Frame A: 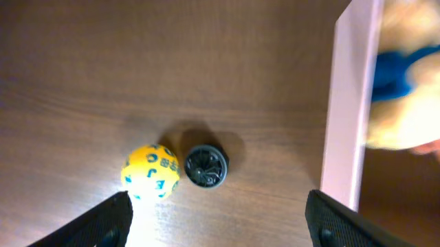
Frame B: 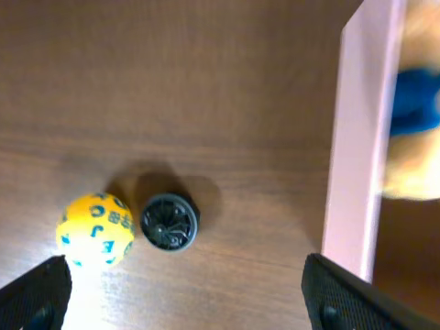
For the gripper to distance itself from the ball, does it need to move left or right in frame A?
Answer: right
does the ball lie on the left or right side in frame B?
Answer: left
